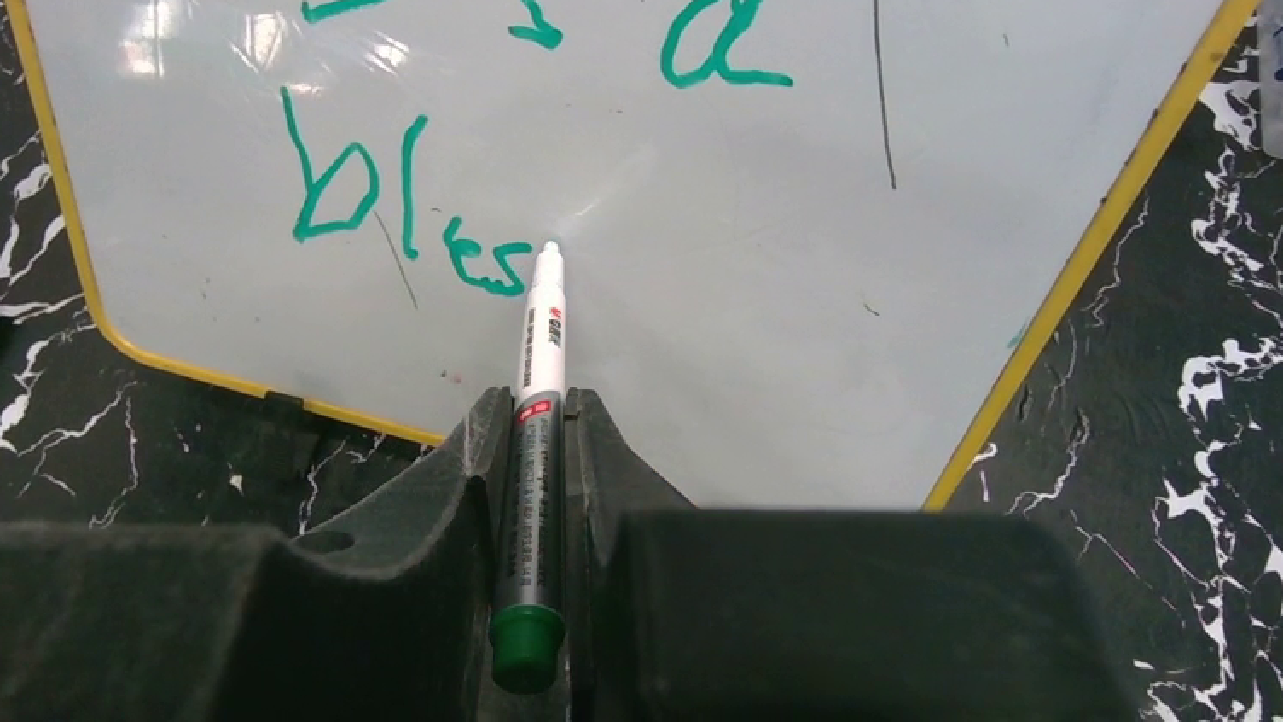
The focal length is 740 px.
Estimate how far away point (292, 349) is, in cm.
25.4
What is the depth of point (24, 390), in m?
0.293
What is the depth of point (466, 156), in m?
0.200
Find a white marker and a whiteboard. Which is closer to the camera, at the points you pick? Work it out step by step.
White marker: at (528, 620), depth: about 9.4 cm
Whiteboard: at (365, 91), depth: about 19.7 cm
Compare the depths: 9.4 < 19.7
Answer: white marker
